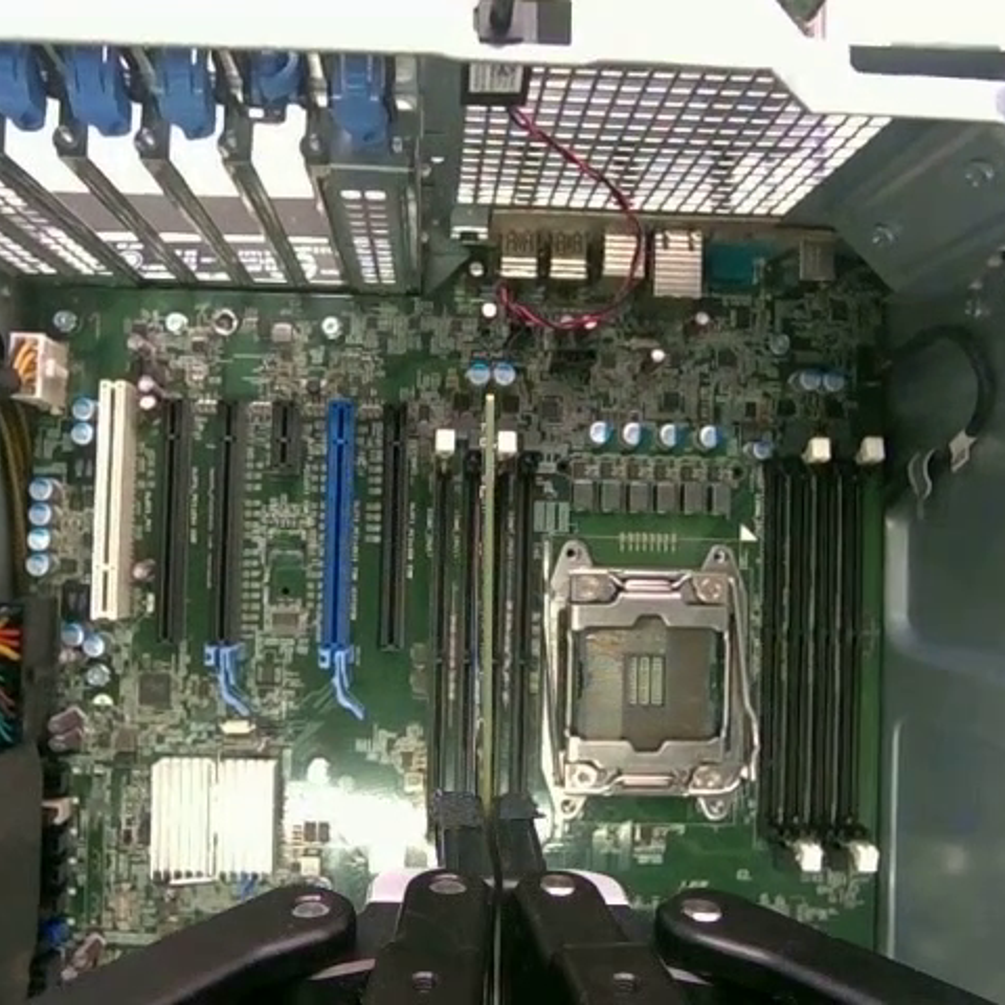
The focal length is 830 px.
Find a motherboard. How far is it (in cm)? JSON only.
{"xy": [388, 553], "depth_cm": 30.7}
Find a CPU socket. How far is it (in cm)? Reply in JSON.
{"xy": [648, 702], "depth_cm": 30.6}
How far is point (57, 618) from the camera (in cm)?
30.0
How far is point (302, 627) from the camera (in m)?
0.307
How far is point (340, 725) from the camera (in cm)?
30.5
